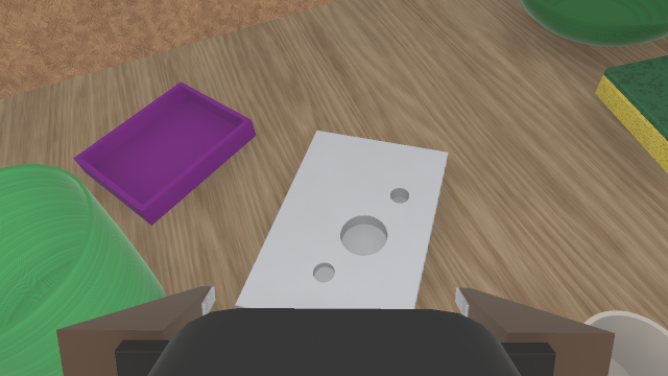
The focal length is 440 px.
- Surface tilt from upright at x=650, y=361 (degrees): 0 deg
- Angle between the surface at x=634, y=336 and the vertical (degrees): 0 deg
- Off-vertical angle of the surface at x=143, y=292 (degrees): 2 deg
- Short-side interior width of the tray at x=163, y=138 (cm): 8.1 cm
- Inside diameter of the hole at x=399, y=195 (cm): 1.3 cm
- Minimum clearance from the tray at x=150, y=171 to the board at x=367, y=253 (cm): 5.4 cm
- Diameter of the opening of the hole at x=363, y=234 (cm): 3.0 cm
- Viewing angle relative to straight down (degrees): 38 deg
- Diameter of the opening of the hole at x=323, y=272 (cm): 1.3 cm
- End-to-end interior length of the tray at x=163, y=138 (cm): 10.1 cm
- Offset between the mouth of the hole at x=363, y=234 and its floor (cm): 1.0 cm
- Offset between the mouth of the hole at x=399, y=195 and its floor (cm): 1.0 cm
